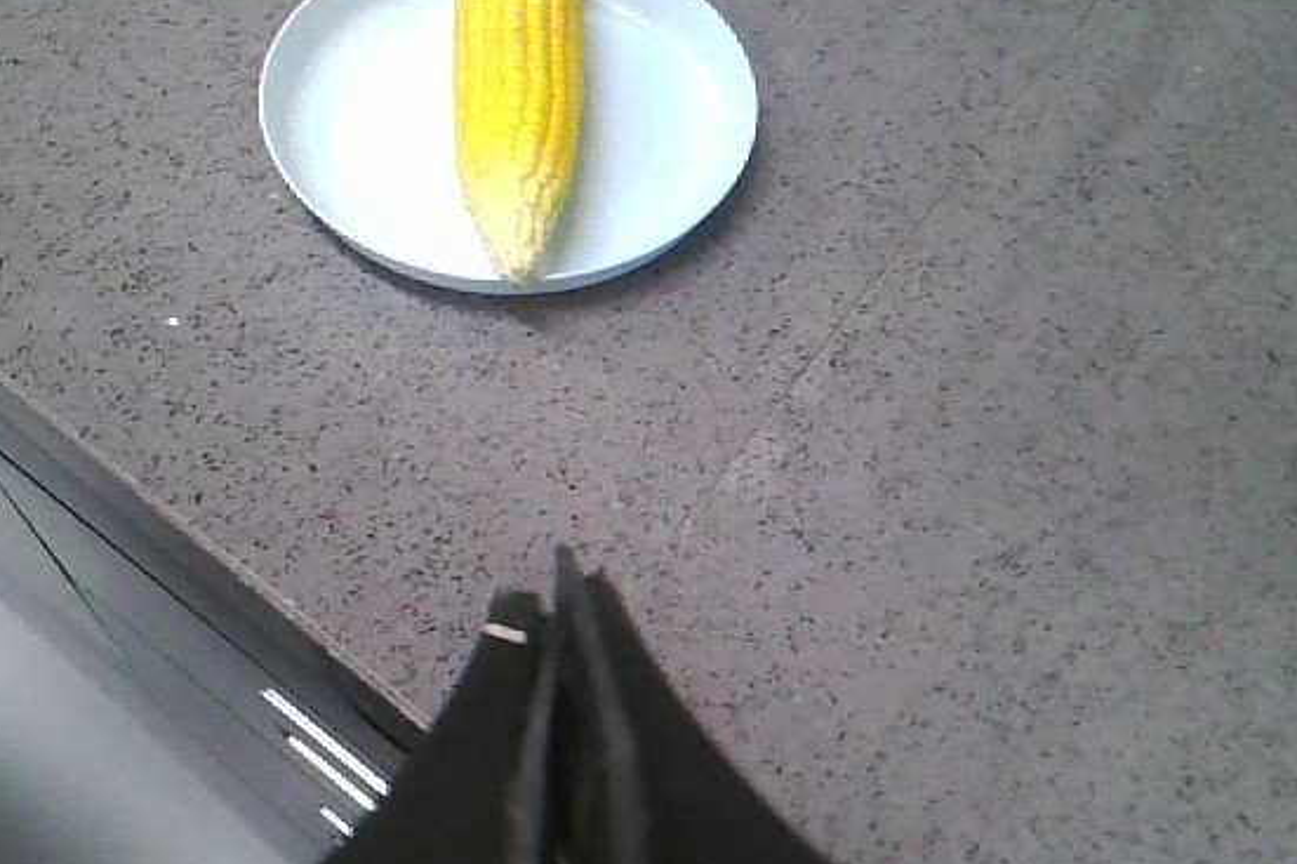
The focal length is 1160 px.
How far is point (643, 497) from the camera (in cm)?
35.9
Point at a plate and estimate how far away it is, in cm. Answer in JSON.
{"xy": [354, 85], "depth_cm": 45.1}
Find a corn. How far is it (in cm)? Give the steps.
Position in the image: (516, 78)
Opposite edges: (455, 80), (582, 80)
Size in pixels = 582 - 455 = 127 px
Actual size: about 4.4 cm
Distance = focal length * actual size / size in pixels = 1160 * 4.4 / 127 = 40.2 cm
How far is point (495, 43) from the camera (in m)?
0.402
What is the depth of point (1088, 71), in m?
0.478
